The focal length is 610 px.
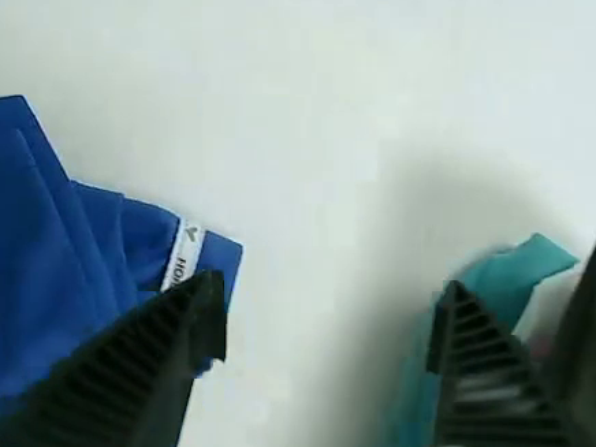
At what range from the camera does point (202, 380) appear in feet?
0.78

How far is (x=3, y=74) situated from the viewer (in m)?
0.24

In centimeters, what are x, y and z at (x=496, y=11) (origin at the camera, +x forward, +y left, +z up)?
(29.6, -9.4, 10.0)

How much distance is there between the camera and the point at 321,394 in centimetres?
24.7

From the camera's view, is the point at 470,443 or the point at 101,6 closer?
the point at 470,443

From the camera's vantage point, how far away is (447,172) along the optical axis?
0.907ft

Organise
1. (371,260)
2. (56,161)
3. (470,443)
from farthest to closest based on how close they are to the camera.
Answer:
(371,260), (56,161), (470,443)

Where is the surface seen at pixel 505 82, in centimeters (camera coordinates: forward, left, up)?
(29.1, -9.6, 6.5)

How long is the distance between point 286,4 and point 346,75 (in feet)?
0.14

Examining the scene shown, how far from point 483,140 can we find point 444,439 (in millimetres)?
218

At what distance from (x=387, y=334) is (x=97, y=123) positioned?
0.478 ft

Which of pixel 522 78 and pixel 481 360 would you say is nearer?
pixel 481 360

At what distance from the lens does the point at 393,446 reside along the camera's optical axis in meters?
0.25

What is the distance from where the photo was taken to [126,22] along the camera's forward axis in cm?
25.2

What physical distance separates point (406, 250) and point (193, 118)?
106mm

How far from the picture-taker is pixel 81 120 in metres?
0.24

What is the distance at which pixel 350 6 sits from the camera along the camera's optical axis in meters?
0.28

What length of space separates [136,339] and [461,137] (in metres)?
0.21

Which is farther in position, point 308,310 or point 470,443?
point 308,310

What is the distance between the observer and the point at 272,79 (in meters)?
0.26

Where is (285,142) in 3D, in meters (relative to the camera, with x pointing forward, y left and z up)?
(0.260, 0.005, 0.034)

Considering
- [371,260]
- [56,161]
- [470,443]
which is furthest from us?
[371,260]

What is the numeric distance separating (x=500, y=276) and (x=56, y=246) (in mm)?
171
